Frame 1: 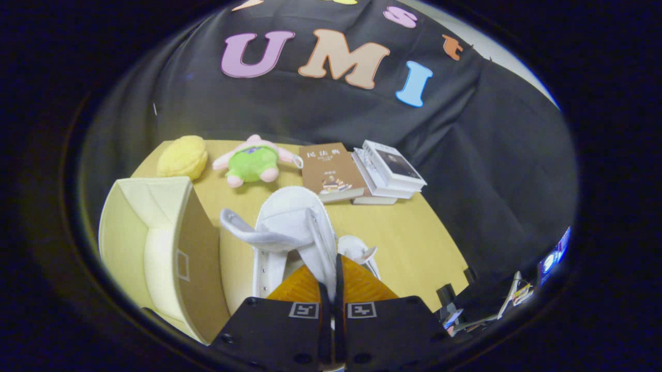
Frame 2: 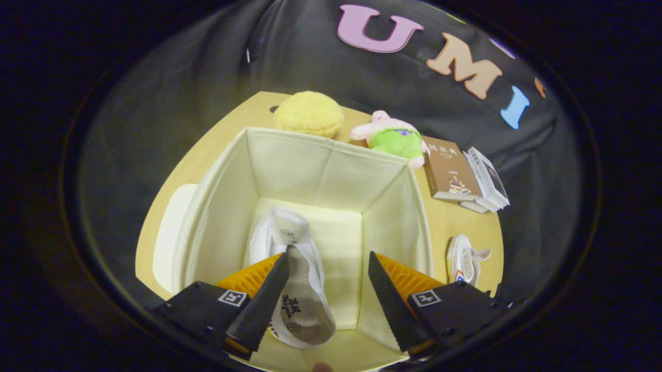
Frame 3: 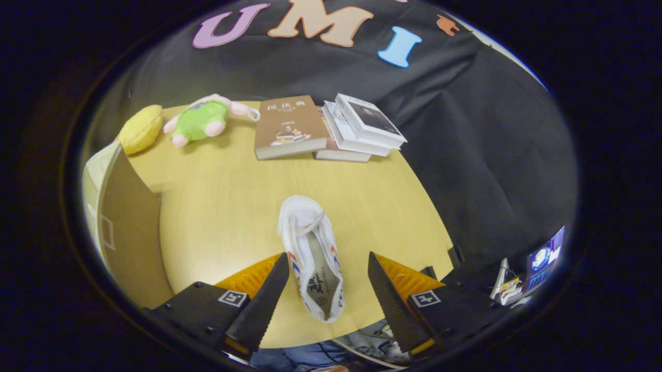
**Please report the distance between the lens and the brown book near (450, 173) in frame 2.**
roughly 43.3 centimetres

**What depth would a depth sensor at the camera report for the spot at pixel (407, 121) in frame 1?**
roughly 80.4 centimetres

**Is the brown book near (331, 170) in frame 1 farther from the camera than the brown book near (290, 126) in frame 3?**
yep

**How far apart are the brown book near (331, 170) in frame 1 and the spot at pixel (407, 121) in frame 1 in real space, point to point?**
roughly 63.5 centimetres

